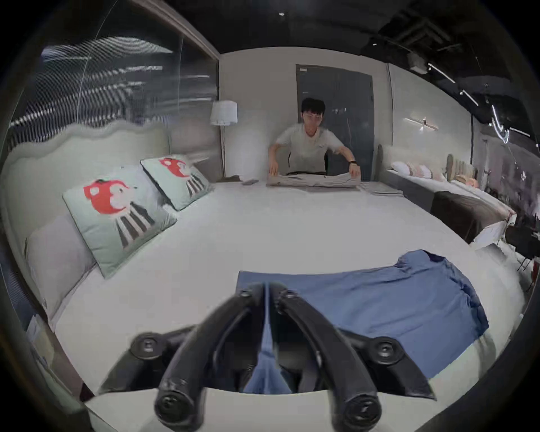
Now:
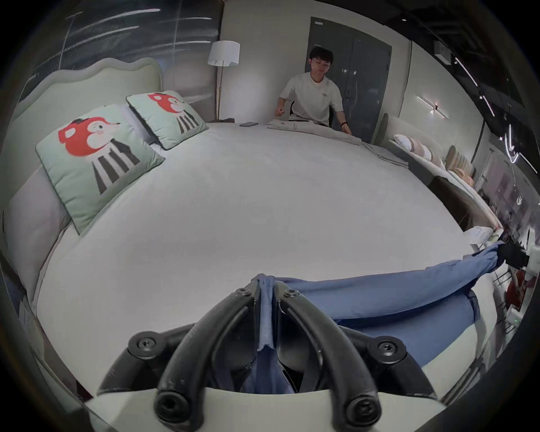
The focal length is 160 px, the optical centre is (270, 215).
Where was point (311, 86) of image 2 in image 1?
[306, 139]
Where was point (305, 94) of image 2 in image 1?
[299, 146]
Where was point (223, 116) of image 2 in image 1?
[228, 172]
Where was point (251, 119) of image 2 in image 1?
[256, 173]
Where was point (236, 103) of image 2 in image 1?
[241, 159]
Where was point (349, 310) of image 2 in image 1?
hidden
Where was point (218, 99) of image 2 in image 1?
[223, 154]
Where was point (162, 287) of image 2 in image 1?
[174, 322]
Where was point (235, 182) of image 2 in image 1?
[234, 242]
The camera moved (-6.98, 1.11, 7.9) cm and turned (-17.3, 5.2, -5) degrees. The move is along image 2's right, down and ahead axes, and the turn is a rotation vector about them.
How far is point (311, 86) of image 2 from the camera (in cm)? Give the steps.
Same point in image 1: (306, 139)
Lens distortion: too large to triangulate
Depth ~ 104.0 cm
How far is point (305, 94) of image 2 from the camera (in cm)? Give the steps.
Same point in image 1: (299, 146)
Lens distortion: too large to triangulate
Depth ~ 109.2 cm
